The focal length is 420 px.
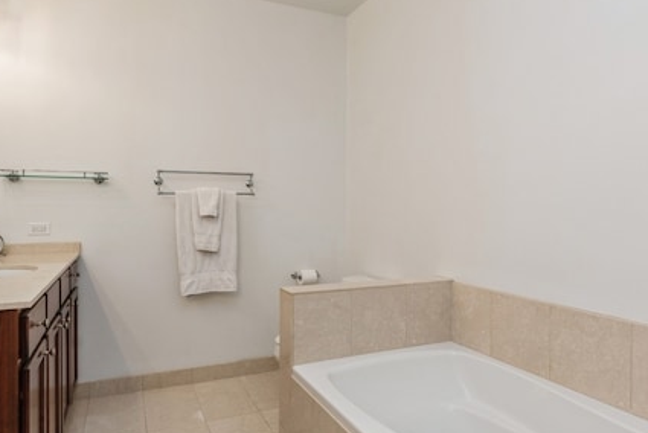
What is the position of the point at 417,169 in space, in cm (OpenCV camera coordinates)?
(51, -26, 233)

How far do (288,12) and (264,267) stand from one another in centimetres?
177

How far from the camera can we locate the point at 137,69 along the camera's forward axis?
2.52 m

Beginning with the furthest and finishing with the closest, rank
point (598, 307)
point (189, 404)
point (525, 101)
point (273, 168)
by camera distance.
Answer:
point (273, 168), point (189, 404), point (525, 101), point (598, 307)

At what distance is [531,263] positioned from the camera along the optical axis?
1667 millimetres

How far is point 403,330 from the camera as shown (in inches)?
76.2

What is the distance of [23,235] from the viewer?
228 cm

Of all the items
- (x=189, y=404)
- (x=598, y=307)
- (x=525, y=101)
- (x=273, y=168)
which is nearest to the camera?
(x=598, y=307)

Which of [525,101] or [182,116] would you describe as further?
[182,116]

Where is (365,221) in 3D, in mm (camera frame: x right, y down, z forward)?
(279, 37, 2846)

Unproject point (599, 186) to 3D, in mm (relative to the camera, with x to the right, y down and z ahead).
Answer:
(925, -100, 1418)

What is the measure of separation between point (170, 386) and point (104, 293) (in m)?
0.70

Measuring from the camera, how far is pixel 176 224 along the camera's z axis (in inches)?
102

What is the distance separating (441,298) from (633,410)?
83 cm

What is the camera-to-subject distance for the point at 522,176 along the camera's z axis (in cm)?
170

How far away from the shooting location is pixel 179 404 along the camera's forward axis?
7.80ft

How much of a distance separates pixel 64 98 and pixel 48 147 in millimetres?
294

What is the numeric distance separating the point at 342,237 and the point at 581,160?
1808 mm

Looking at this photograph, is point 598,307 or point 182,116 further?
point 182,116

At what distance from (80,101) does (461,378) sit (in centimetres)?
250

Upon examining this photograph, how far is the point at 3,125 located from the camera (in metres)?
2.26

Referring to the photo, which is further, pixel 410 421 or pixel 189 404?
pixel 189 404

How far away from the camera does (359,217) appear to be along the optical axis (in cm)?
292
